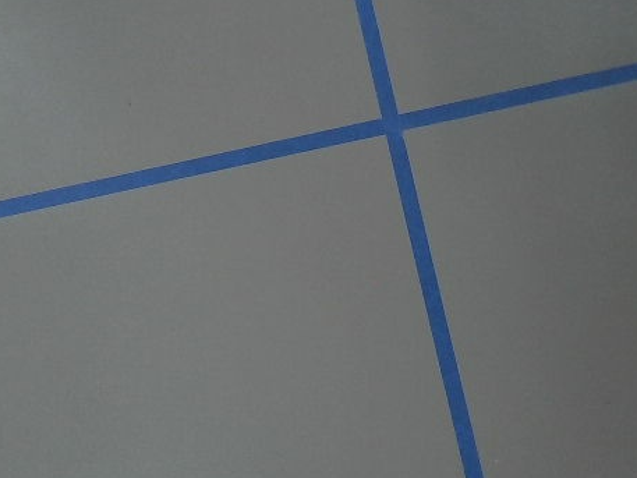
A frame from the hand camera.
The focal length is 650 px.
The surface at (27, 216) has a depth from the camera of 14.8 inches.
The surface at (262, 350) appears at a camera distance of 14.8 inches.
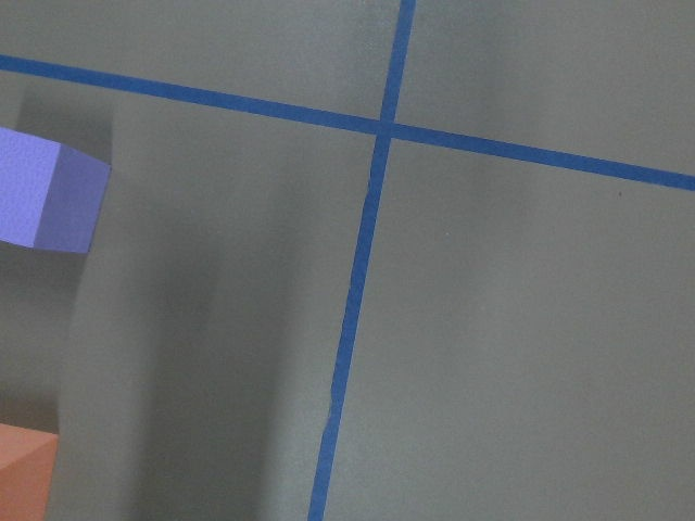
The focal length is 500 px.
The surface at (75, 26) has a depth from the camera of 13.3 inches.
The surface at (263, 382) appears at a camera distance of 13.2 inches.
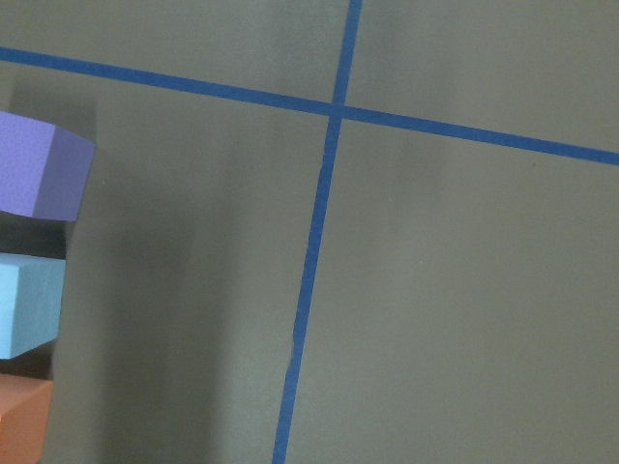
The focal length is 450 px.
The surface at (179, 75) has a depth from the camera of 13.5 inches.
The surface at (574, 171) appears at a camera distance of 14.2 inches.
